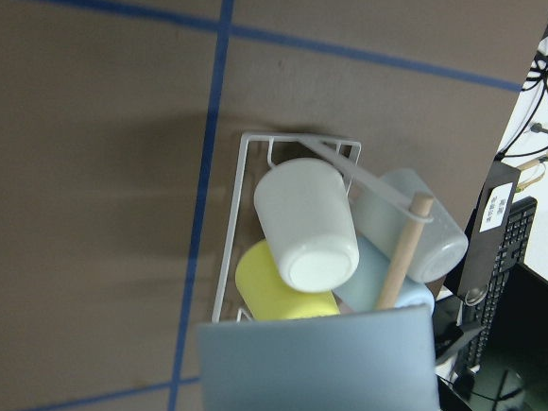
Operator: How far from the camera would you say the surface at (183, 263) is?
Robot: roughly 0.460 m
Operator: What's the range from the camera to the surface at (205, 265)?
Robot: roughly 0.473 m
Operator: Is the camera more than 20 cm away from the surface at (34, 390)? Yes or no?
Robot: yes
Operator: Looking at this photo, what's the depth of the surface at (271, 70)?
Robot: roughly 0.389 m
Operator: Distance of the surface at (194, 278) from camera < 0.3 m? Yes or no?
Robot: no
